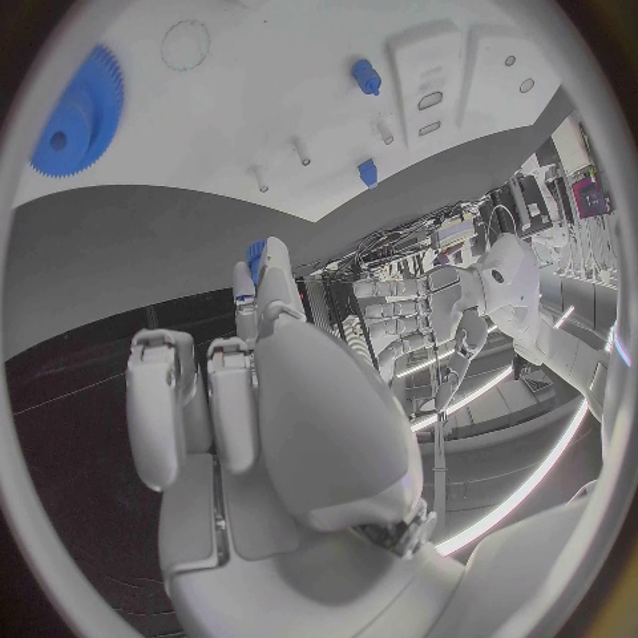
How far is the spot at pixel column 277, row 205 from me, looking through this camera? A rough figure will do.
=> The spot at pixel column 277, row 205 sits about 20 centimeters away.
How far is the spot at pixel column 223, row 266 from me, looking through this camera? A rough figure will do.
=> The spot at pixel column 223, row 266 sits about 32 centimeters away.
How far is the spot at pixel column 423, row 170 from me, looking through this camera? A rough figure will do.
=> The spot at pixel column 423, row 170 sits about 21 centimeters away.
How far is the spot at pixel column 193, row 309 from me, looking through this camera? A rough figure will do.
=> The spot at pixel column 193, row 309 sits about 63 centimeters away.
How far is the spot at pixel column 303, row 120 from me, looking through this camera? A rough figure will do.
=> The spot at pixel column 303, row 120 sits about 10 centimeters away.
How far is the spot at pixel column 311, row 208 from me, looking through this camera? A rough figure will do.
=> The spot at pixel column 311, row 208 sits about 24 centimeters away.
